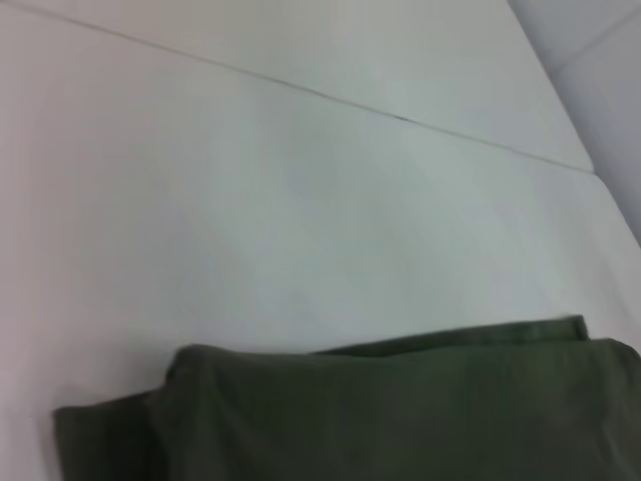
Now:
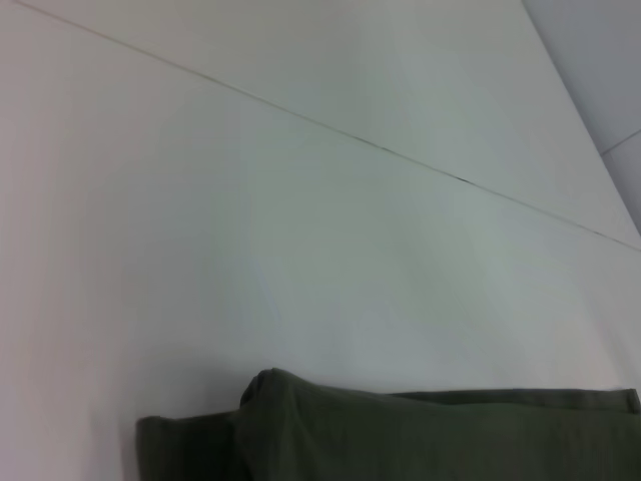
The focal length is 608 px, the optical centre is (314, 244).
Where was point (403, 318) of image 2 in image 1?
[340, 272]
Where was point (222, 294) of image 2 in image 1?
[140, 270]
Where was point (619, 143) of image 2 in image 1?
[571, 65]
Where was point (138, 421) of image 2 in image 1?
[52, 412]
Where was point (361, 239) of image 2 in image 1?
[293, 196]
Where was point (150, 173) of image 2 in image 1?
[51, 150]
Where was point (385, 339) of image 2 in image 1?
[321, 296]
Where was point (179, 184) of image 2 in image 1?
[86, 159]
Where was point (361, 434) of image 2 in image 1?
[291, 398]
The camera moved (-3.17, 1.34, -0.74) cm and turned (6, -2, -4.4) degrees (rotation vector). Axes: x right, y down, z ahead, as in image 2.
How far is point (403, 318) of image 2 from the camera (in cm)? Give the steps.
Same point in image 1: (340, 272)
Lens distortion: small
Corrected for the turn = (340, 272) rotated by (-6, 2, 4.4) degrees = (357, 339)
Disparity in x = 357 - 403 = -46 px
Pixels from centre = 357 - 314 = 43 px
Depth = (focal length * move right - pixels from centre * move ahead) / disparity = (608 * (-3.17) - 43 * (-0.74)) / (-46) = (-1927.36 - (-31.82)) / (-46) = -1895.54 / (-46) = 41.2 cm
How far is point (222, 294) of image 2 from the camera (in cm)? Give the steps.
Same point in image 1: (140, 270)
Lens distortion: small
Corrected for the turn = (140, 270) rotated by (-6, 2, 4.4) degrees = (157, 321)
Disparity in x = 157 - 222 = -65 px
Pixels from centre = 157 - 314 = -157 px
Depth = (focal length * move right - pixels from centre * move ahead) / disparity = (608 * (-3.17) - (-157) * (-0.74)) / (-65) = (-1927.36 - 116.18) / (-65) = -2043.54 / (-65) = 31.4 cm
